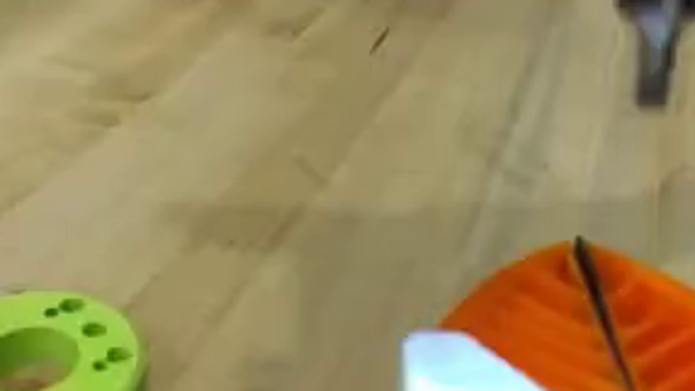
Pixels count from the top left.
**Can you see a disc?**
Yep

